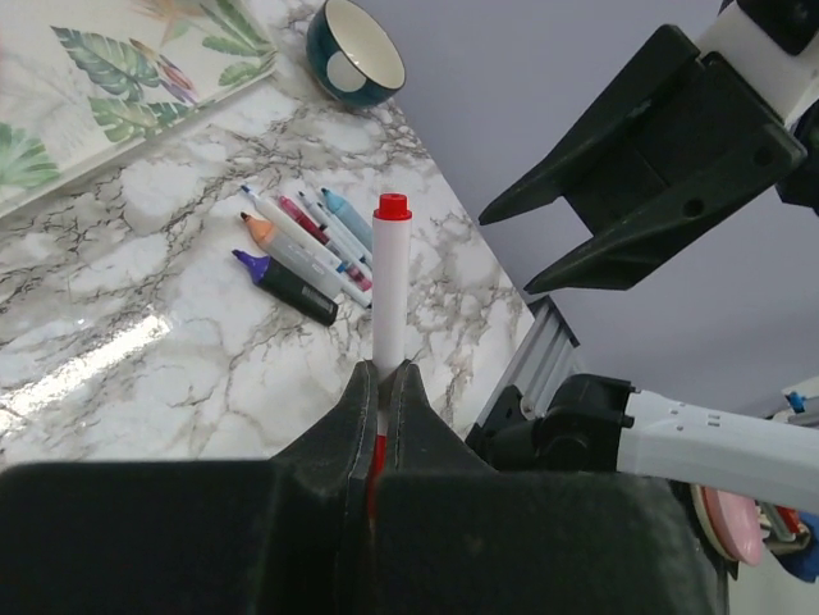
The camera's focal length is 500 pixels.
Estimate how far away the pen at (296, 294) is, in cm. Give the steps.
Actual size ≈ 9.9 cm
Edge pixels: (233, 250), (335, 321)
Size in the image = √((335 - 233)² + (321 - 250)²) = 124 px
Depth = focal length × actual size / size in the image = 500 × 9.9 / 124 = 39.9 cm
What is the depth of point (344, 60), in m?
0.499
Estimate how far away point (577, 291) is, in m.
0.734
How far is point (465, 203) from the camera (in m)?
0.725
